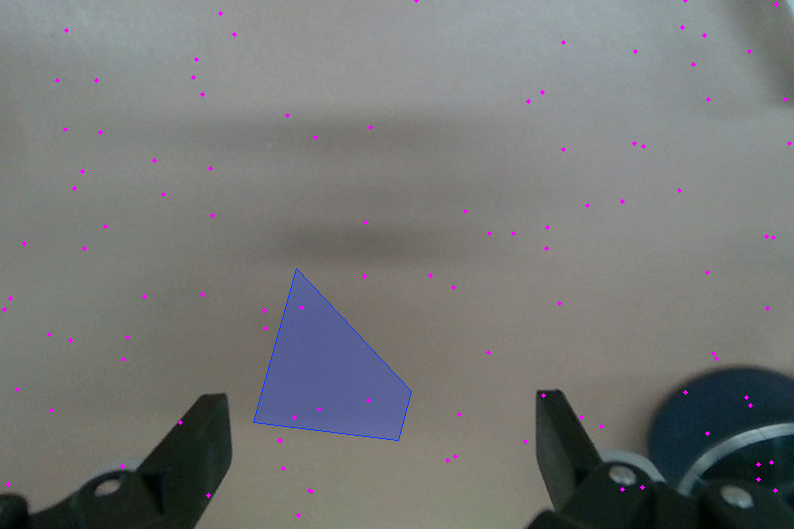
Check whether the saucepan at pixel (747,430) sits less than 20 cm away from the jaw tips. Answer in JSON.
{"value": false}
